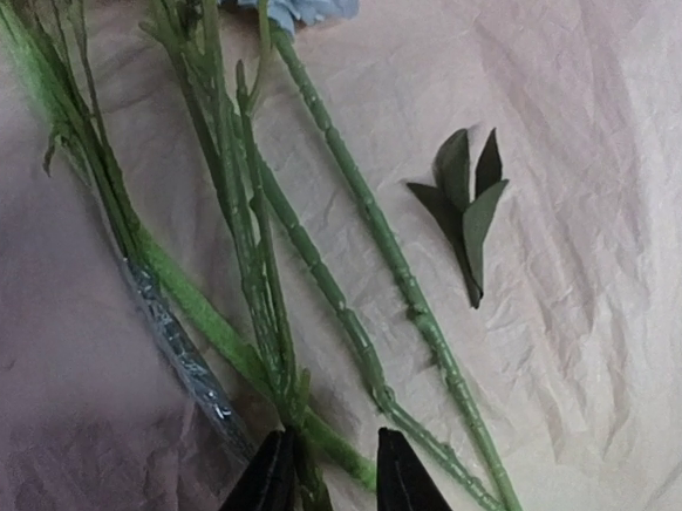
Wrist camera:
**From the camera's point of view, is pixel 128,407 or pixel 538,249 farther away? Answer in a sentence.**
Ranking pixel 538,249 and pixel 128,407 by depth, the farther comes out as pixel 538,249.

**Roughly how far is pixel 128,407 from pixel 274,338 in the actual scene (mm)? Answer in a sentence.**
Between pixel 128,407 and pixel 274,338, the distance is 47 mm.

**Report the point-to-point distance between pixel 168,209 and pixel 618,390. Measure in mm. Answer in a sentence.**
In the real scene, pixel 168,209 and pixel 618,390 are separated by 166 mm, point to point.

**how far is it pixel 267,324 to pixel 538,249
Measure in mm. Answer in a sentence.**
The estimated distance from pixel 538,249 to pixel 267,324 is 92 mm.

**Find the depth of pixel 274,338. Measure in mm. Answer in a sentence.**
The camera is separated from pixel 274,338 by 109 mm.

**Is pixel 618,390 less than 200 mm out from the lens? Write 1 for yes and 0 for no.**
1

